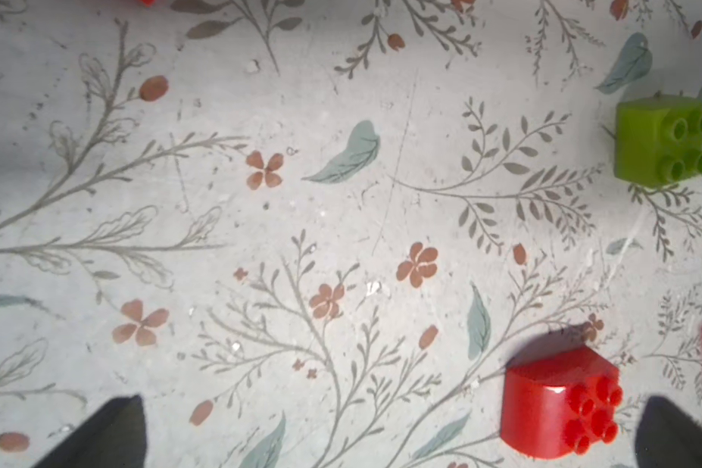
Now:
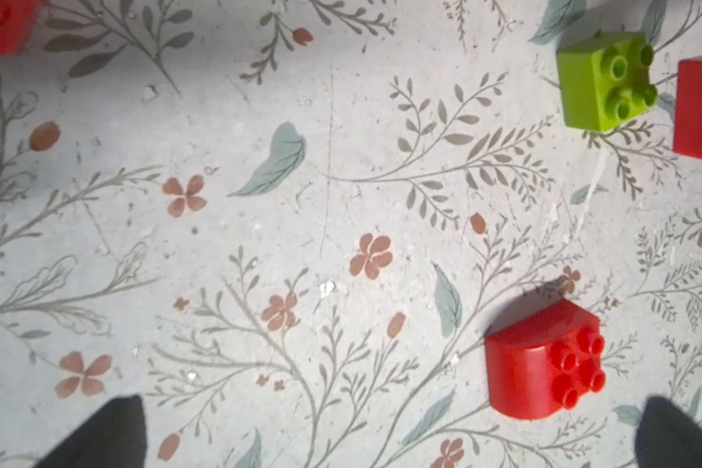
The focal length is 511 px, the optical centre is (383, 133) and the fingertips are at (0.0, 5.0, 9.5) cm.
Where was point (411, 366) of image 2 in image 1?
[434, 381]
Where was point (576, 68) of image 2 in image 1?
[635, 123]
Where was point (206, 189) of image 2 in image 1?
[284, 168]
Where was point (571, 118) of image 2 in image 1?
[620, 169]
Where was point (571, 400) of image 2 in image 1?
[582, 446]
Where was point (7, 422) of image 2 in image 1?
[63, 355]
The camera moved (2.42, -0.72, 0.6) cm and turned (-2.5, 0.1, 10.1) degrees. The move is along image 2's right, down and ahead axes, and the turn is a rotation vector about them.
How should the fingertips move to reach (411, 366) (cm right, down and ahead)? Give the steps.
Match in image 1: (434, 381)
Lens distortion: small
With the camera's turn undone = (434, 381) rotated by (2.5, -0.1, -10.1) degrees = (472, 342)
Disparity in x = 472 - 411 = 61 px
Pixels from centre = 472 - 383 = 89 px
Depth = (focal length * move right - pixels from centre * move ahead) / disparity = (511 * 2.42 - 89 * 0.6) / 61 = (1236.62 - 53.4) / 61 = 1183.22 / 61 = 19.4 cm
Right of the camera ≈ 1.1 cm
Down from the camera ≈ 8.3 cm
Offset = (right, down, depth) - fingertips = (1.1, 8.3, 19.4) - (0.0, 5.0, 9.5) = (1.1, 3.3, 9.9) cm
Is that point where the fingertips would close? no
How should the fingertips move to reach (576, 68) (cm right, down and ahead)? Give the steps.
Match in image 1: (635, 123)
Lens distortion: small
With the camera's turn undone = (635, 123) rotated by (2.5, -0.1, -10.1) degrees = (627, 57)
Disparity in x = 627 - 576 = 51 px
Pixels from centre = 627 - 383 = 244 px
Depth = (focal length * move right - pixels from centre * move ahead) / disparity = (511 * 2.42 - 244 * 0.6) / 51 = (1236.62 - 146.4) / 51 = 1090.22 / 51 = 21.4 cm
Right of the camera = (x - centre x) * depth / focal length = (576 - 383) * 21.4 / 511 = 8.1 cm
Down from the camera = (y - centre y) * depth / focal length = (68 - 133) * 21.4 / 511 = -2.7 cm
Offset = (right, down, depth) - fingertips = (8.1, -2.7, 21.4) - (0.0, 5.0, 9.5) = (8.1, -7.7, 11.9) cm
Is that point where the fingertips would close? no
